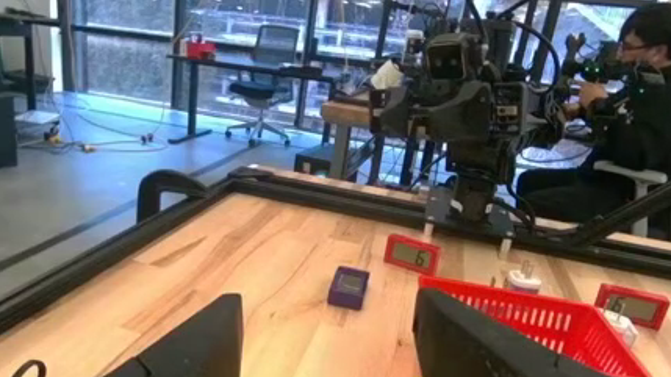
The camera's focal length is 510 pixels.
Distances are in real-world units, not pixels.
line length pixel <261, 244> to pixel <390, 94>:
0.24 m
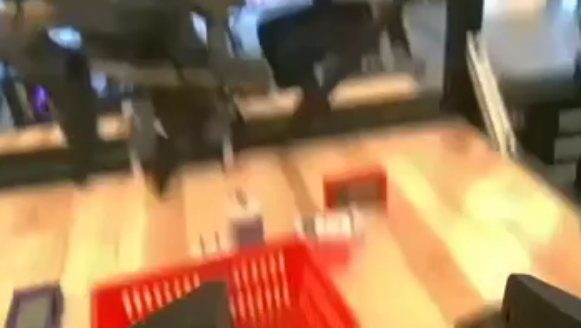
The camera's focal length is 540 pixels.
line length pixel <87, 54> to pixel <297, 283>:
0.21 m
